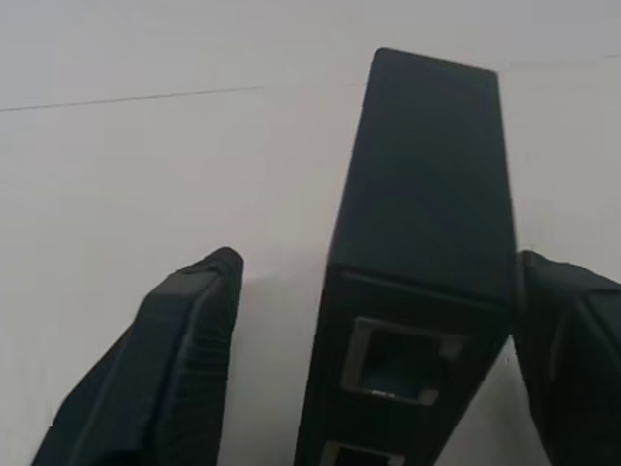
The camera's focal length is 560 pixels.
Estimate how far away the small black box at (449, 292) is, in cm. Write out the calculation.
Real size ≈ 2.1 cm
Endpoints: (327, 268), (518, 307)
Size in the image = √((518 - 327)² + (307 - 268)²) = 195 px
Distance = focal length · real size / size in the image = 560 · 2.1 / 195 = 6.0 cm
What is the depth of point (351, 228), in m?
0.066
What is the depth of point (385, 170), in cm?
7.4
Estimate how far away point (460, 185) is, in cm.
7.2
